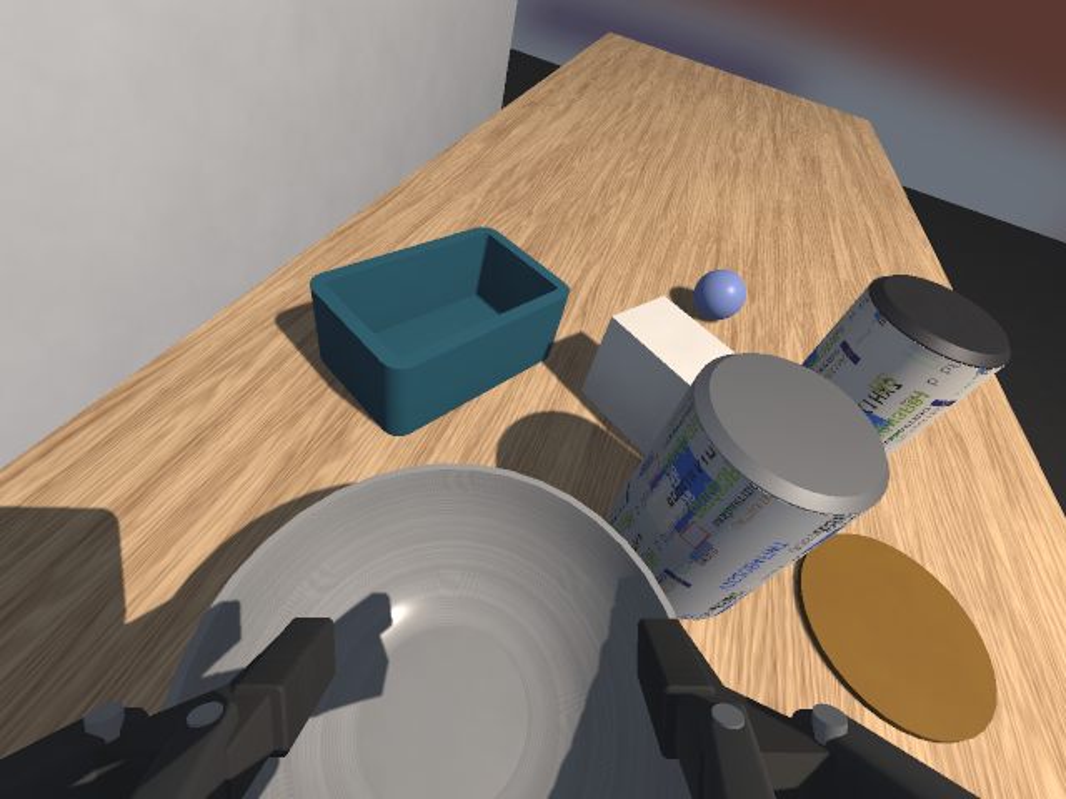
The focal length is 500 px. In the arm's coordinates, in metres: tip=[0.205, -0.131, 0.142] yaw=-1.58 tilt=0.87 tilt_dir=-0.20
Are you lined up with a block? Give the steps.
Block: at (648, 367)
Spot straight below the gripper: (444, 733)
Error right in the image ≈ 0.088 m
Error up in the image ≈ 0.163 m
Image right, in the arm's axes = (cos(yaw), sin(yaw)) = (cos(-1.58), sin(-1.58)) = (-0.009, -1.000)
Image up, in the arm's axes = (-sin(yaw), cos(yaw)) = (1.000, -0.009)
Move = error right × image right + error up × image up = 0.088 × (-0.009, -1.000) + 0.163 × (1.000, -0.009) = (0.162, -0.089) m
Target = tip + move = (0.205, -0.131) + (0.162, -0.089) = (0.367, -0.220) m
Distance to move = √(0.162² + (-0.089)²) = 0.185 m
Lined up (within 0.02 m)? 0.185 ≥ 0.02, so no
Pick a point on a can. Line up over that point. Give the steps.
Can: at (748, 480)
Spot straight below the gripper: (444, 733)
Error right in the image ≈ 0.083 m
Error up in the image ≈ 0.058 m
Image right, in the arm's axes = (cos(yaw), sin(yaw)) = (cos(-1.58), sin(-1.58)) = (-0.009, -1.000)
Image up, in the arm's axes = (-sin(yaw), cos(yaw)) = (1.000, -0.009)
Move = error right × image right + error up × image up = 0.083 × (-0.009, -1.000) + 0.058 × (1.000, -0.009) = (0.057, -0.084) m
Target = tip + move = (0.205, -0.131) + (0.057, -0.084) = (0.262, -0.215) m
Distance to move = √(0.057² + (-0.084)²) = 0.102 m
Lined up already (within 0.02 m)? 0.102 ≥ 0.02, so no
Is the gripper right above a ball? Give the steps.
Ball: at (720, 293)
Spot straight below the gripper: (444, 733)
Error right in the image ≈ 0.174 m
Error up in the image ≈ 0.284 m
Image right, in the arm's axes = (cos(yaw), sin(yaw)) = (cos(-1.58), sin(-1.58)) = (-0.009, -1.000)
Image up, in the arm's axes = (-sin(yaw), cos(yaw)) = (1.000, -0.009)
Move = error right × image right + error up × image up = 0.174 × (-0.009, -1.000) + 0.284 × (1.000, -0.009) = (0.282, -0.177) m
Target = tip + move = (0.205, -0.131) + (0.282, -0.177) = (0.487, -0.308) m
Distance to move = √(0.282² + (-0.177)²) = 0.333 m
Lined up (within 0.02 m)? 0.333 ≥ 0.02, so no
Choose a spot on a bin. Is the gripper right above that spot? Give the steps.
Bin: at (428, 312)
Spot straight below the gripper: (444, 733)
Error right in the image ≈ -0.038 m
Error up in the image ≈ 0.240 m
Image right, in the arm's axes = (cos(yaw), sin(yaw)) = (cos(-1.58), sin(-1.58)) = (-0.009, -1.000)
Image up, in the arm's axes = (-sin(yaw), cos(yaw)) = (1.000, -0.009)
Move = error right × image right + error up × image up = -0.038 × (-0.009, -1.000) + 0.240 × (1.000, -0.009) = (0.240, 0.036) m
Target = tip + move = (0.205, -0.131) + (0.240, 0.036) = (0.445, -0.095) m
Distance to move = √(0.240² + 0.036²) = 0.243 m
Lined up (within 0.02 m)? 0.243 ≥ 0.02, so no
